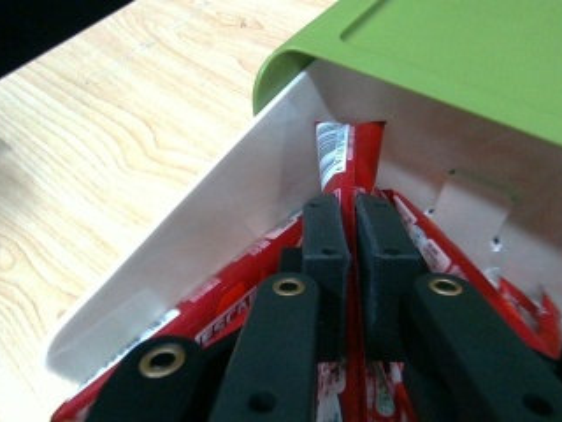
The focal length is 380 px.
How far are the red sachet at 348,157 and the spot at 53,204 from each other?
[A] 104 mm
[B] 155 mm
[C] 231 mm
C
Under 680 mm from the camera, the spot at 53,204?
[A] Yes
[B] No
A
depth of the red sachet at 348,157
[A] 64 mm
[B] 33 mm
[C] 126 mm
C
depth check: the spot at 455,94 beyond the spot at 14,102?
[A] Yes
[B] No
B
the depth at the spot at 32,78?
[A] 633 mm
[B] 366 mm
B
